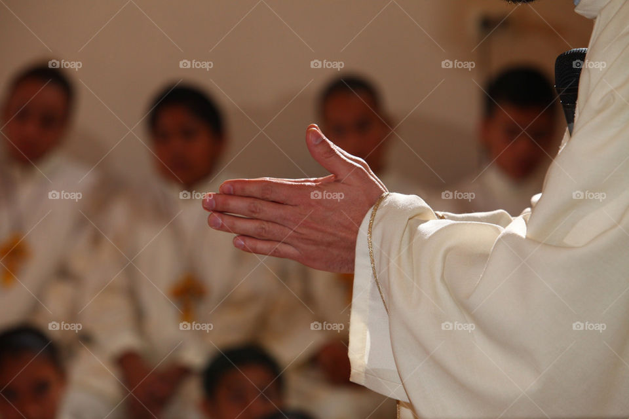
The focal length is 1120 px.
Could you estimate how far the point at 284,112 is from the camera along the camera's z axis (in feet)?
15.8

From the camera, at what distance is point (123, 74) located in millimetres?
4664

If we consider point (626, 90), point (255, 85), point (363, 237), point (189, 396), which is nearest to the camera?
point (626, 90)

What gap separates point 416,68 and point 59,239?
1.83m

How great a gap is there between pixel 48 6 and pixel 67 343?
1462 millimetres

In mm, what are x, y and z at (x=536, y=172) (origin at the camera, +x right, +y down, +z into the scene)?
(1041, -173, 5234)

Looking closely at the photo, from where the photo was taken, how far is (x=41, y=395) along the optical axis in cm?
391

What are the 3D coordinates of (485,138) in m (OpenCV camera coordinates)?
(0.78, -0.32, 5.10)

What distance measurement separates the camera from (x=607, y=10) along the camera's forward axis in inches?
52.4

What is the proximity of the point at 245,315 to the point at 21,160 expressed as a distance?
106 cm

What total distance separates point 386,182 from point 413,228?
10.9ft

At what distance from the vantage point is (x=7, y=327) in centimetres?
405

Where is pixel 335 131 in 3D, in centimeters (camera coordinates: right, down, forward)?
(8, -32, 461)

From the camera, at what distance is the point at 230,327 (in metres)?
4.29

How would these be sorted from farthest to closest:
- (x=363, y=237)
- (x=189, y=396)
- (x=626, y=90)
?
1. (x=189, y=396)
2. (x=363, y=237)
3. (x=626, y=90)

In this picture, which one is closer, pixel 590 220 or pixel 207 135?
pixel 590 220

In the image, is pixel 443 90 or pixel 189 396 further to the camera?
pixel 443 90

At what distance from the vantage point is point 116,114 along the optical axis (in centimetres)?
461

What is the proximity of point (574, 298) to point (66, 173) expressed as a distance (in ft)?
11.4

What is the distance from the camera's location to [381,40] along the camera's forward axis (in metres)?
5.04

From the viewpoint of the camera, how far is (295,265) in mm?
4469

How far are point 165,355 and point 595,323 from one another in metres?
3.06

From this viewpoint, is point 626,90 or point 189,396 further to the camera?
point 189,396
